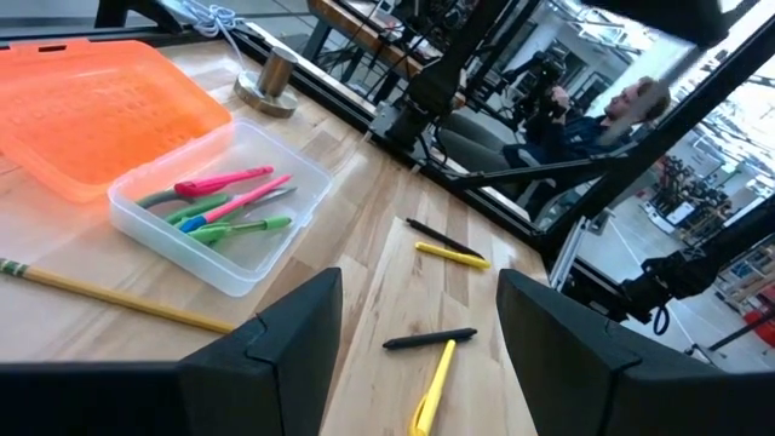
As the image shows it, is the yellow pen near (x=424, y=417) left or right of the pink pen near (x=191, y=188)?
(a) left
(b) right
(b) right
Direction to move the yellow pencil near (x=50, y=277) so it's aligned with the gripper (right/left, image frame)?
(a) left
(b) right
(b) right
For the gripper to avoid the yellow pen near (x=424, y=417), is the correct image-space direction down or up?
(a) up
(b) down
(a) up
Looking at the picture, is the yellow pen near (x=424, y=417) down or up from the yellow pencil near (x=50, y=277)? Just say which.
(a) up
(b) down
(b) down
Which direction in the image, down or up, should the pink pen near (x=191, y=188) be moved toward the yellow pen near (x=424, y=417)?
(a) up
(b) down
(b) down
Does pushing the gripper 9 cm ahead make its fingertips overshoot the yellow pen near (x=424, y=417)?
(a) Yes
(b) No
(b) No
